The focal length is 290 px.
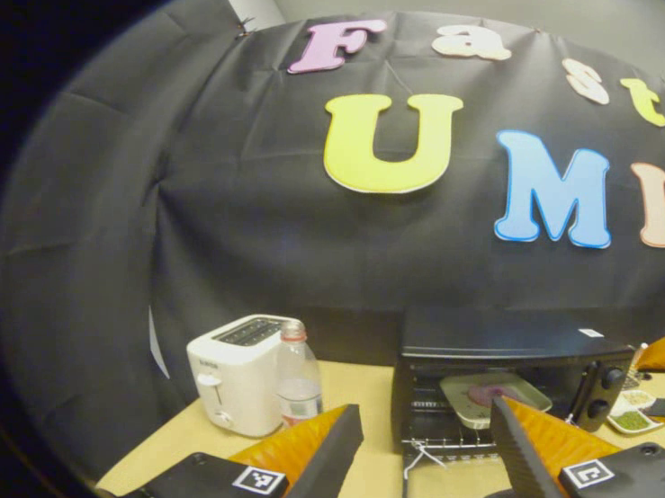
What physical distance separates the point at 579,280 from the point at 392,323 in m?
0.505

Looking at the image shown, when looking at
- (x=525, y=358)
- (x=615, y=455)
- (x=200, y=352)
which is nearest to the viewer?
(x=615, y=455)

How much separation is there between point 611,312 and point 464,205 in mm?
548

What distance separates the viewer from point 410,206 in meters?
0.640

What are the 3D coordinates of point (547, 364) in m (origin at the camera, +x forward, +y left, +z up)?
(0.252, -0.255, -0.161)

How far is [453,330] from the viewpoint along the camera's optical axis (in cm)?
38.2

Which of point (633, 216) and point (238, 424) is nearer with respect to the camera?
point (238, 424)

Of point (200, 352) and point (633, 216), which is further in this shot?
point (633, 216)

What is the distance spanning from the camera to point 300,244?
0.699m

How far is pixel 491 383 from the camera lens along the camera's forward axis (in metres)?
0.379

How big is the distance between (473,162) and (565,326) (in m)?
0.480

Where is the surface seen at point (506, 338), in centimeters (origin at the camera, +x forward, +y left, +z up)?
(32.7, -23.6, -14.1)

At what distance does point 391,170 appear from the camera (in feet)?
2.149

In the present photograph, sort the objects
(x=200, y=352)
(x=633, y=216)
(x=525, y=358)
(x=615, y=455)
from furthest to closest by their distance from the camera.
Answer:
(x=633, y=216), (x=200, y=352), (x=525, y=358), (x=615, y=455)

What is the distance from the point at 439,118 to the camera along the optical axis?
24.99 inches

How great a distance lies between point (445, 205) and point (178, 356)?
0.942 m

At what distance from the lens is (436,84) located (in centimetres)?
64.8

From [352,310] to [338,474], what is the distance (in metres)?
0.590

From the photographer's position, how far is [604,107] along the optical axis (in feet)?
1.668

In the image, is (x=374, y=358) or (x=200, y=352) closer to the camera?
(x=200, y=352)

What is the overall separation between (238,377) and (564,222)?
78.5 centimetres

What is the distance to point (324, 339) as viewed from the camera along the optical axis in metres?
0.692

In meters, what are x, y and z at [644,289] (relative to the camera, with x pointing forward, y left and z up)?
(0.445, -0.873, -0.108)
